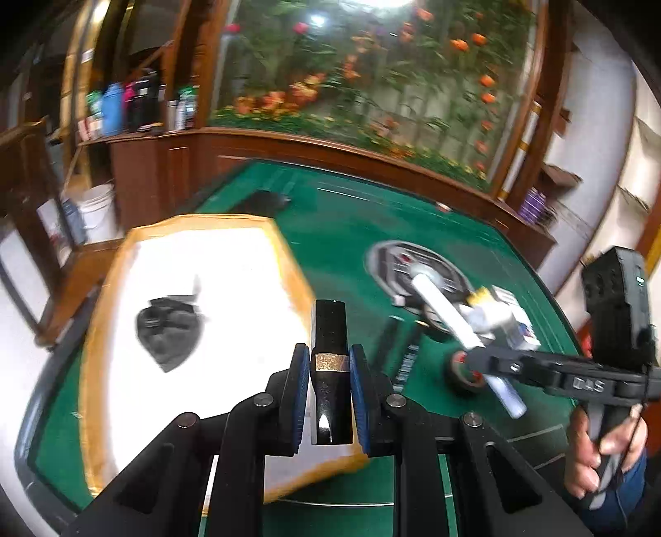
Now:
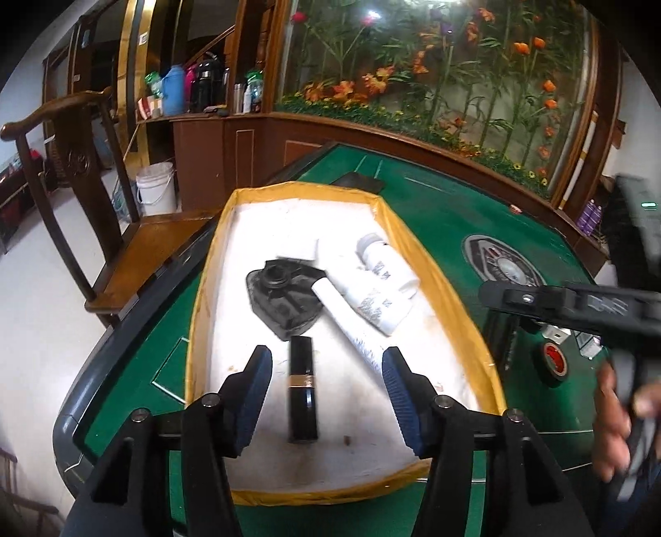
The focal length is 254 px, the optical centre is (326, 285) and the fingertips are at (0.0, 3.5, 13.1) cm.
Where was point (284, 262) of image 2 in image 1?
[164, 301]
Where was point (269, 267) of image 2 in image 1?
[148, 307]
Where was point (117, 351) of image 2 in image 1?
[48, 386]
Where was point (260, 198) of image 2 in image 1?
[155, 234]
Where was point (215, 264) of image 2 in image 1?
[107, 306]
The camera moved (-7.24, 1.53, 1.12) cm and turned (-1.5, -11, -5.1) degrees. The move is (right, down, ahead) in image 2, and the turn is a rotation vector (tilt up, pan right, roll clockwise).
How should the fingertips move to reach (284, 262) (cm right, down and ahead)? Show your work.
In image 1: (164, 301)
Lens distortion: too large to triangulate
Depth by eye ≈ 20.2 cm
Right of the camera = (x - centre x) · depth / focal length = (284 - 326) · 20.2 / 254 = -3.3 cm
Down from the camera = (y - centre y) · depth / focal length = (262 - 285) · 20.2 / 254 = -1.8 cm
From the fingertips = (right, down, depth) - fingertips = (-3.3, -1.8, 20.2) - (0.0, 3.5, 13.1) = (-3.3, -5.3, 7.1) cm
Would the fingertips close on that exact spot? no
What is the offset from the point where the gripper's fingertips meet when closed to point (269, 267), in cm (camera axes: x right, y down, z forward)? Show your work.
In image 1: (148, 307)
Lens distortion: too large to triangulate
Depth by eye ≈ 19.5 cm
Right of the camera = (x - centre x) · depth / focal length = (269 - 326) · 19.5 / 254 = -4.4 cm
Down from the camera = (y - centre y) · depth / focal length = (267 - 285) · 19.5 / 254 = -1.4 cm
From the fingertips = (right, down, depth) - fingertips = (-4.4, -1.4, 19.5) - (0.0, 3.5, 13.1) = (-4.4, -4.9, 6.4) cm
Would the fingertips close on that exact spot? no
